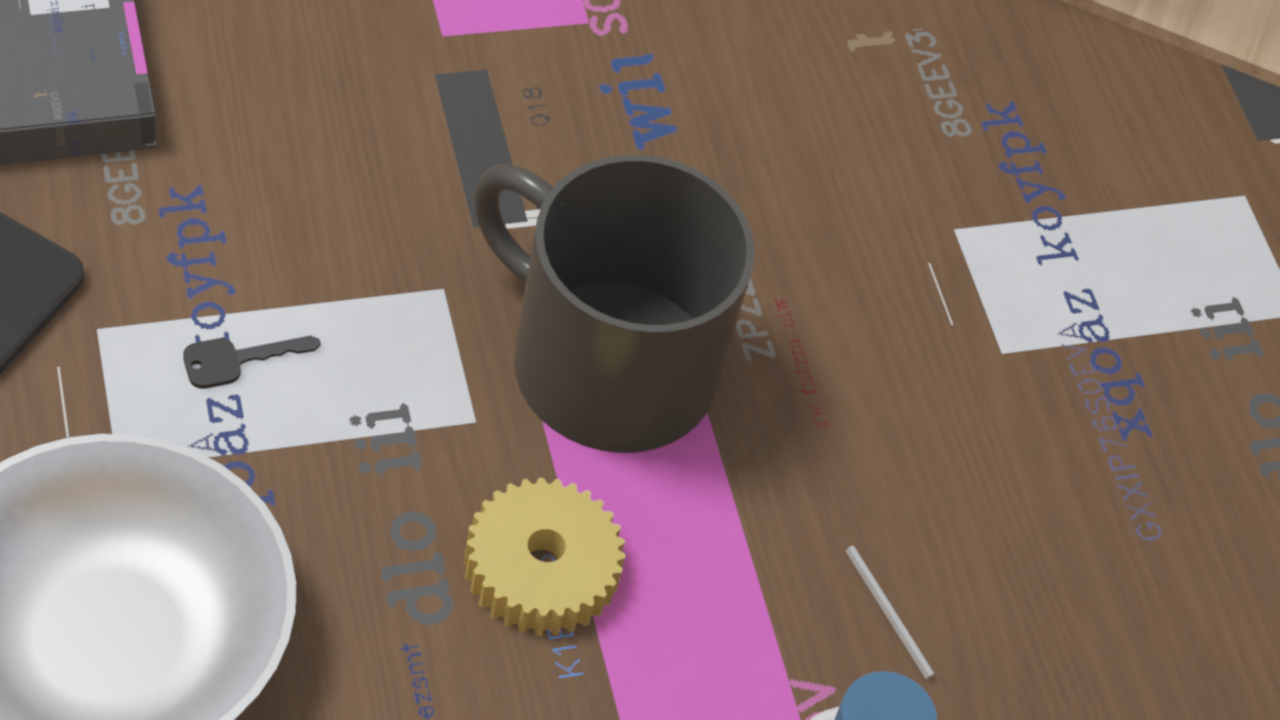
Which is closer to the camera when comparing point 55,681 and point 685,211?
point 55,681

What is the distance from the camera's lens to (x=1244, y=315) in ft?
3.395

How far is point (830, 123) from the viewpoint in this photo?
1.064 metres

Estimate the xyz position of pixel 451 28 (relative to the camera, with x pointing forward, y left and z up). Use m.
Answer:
(1.064, 0.083, 0.146)

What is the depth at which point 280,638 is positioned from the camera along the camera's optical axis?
33.38 inches

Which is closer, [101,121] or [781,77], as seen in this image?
[101,121]

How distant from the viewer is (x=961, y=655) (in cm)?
92.1

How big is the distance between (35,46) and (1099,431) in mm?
465

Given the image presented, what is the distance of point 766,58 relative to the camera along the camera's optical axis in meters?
1.080

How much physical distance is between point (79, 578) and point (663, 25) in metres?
0.372

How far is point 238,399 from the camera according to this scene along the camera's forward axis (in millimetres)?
941

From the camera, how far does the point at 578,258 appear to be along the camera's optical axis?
0.971 m

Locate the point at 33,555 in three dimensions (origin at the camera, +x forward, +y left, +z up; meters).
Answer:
(0.883, 0.221, -0.071)

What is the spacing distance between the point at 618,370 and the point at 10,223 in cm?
25.6

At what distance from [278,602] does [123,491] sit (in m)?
0.077

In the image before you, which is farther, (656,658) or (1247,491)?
(1247,491)

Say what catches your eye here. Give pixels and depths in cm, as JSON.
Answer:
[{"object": "gear", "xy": [536, 581], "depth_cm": 89.6}, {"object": "key", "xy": [229, 359], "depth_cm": 94.7}]

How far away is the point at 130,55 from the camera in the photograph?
1.002m
